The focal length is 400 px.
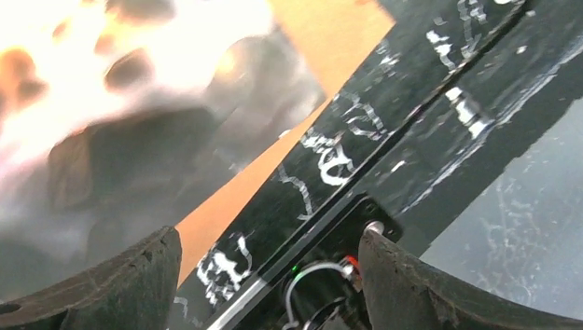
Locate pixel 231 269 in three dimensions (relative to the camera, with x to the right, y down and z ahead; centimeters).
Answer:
(-5.4, 9.4, 35.6)

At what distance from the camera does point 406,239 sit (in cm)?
40.9

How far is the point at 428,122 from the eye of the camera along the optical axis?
14.60 inches

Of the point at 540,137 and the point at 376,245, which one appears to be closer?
the point at 376,245

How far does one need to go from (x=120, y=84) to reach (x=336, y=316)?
0.22 metres

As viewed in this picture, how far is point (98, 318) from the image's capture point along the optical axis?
0.08 metres

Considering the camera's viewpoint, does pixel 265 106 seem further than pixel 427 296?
Yes

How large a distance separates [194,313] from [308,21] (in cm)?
26.8

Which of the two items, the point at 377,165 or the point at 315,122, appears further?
the point at 377,165

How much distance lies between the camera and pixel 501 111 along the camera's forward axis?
1.283ft

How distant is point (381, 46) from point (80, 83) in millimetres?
224

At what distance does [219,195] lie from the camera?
0.32 meters

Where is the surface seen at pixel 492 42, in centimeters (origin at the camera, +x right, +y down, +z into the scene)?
(17.4, -10.6, 36.1)

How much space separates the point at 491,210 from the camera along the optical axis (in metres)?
0.43

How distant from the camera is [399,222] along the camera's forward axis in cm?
39.9

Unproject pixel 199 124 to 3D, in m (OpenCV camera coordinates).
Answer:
(-0.069, -0.030, 0.299)

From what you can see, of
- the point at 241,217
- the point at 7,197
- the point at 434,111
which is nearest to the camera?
the point at 7,197

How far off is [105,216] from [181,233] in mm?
60

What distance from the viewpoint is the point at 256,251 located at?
0.36 meters

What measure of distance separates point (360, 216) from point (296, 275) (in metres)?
0.08

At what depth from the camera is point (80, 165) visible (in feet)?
0.92

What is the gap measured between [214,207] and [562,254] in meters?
0.45

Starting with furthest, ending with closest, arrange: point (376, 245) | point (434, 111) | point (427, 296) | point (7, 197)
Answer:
point (434, 111) → point (7, 197) → point (376, 245) → point (427, 296)
